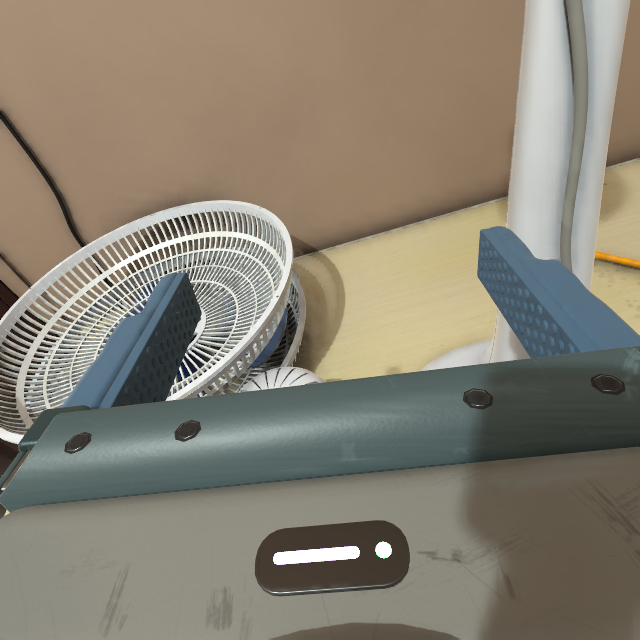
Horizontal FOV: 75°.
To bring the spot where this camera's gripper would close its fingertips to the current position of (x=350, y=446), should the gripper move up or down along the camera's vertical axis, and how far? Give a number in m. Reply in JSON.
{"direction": "down", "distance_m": 0.038}

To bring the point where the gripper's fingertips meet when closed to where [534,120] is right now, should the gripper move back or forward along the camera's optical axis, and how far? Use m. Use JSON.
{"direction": "forward", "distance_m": 0.046}

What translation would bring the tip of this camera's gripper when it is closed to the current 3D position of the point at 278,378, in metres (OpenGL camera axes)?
(-0.040, -0.068, -0.192)

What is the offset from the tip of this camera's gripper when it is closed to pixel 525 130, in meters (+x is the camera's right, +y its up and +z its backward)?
(0.101, 0.080, -0.053)

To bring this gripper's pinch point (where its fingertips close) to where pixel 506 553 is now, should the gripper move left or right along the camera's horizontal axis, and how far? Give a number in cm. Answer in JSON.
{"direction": "right", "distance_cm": 1.7}

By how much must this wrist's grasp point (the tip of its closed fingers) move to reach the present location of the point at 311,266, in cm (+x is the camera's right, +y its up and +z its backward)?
(-1.8, 6.5, -48.7)

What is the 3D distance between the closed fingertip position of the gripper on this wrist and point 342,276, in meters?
0.45

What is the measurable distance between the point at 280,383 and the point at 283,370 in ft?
0.06

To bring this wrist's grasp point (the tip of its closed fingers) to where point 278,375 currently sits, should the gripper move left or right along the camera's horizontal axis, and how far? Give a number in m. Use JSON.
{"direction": "left", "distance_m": 0.040}

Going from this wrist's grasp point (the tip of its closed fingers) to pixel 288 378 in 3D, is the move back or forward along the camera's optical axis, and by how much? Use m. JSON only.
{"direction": "forward", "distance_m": 0.190}

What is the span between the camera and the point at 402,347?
49.3 cm

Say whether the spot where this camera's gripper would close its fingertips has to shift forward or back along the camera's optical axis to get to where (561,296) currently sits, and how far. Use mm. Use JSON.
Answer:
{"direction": "back", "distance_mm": 53}

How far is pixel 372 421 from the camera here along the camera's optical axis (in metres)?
0.07

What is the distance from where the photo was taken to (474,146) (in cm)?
59.4

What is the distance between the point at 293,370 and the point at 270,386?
0.03 metres

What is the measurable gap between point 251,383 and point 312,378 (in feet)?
0.18

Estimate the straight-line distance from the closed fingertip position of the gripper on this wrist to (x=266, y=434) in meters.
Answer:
0.10

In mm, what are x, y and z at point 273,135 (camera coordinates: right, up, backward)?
(-62, 244, -553)

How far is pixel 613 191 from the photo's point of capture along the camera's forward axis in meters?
0.59

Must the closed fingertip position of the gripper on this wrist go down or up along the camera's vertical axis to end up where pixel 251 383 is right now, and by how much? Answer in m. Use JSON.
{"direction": "down", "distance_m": 0.073}
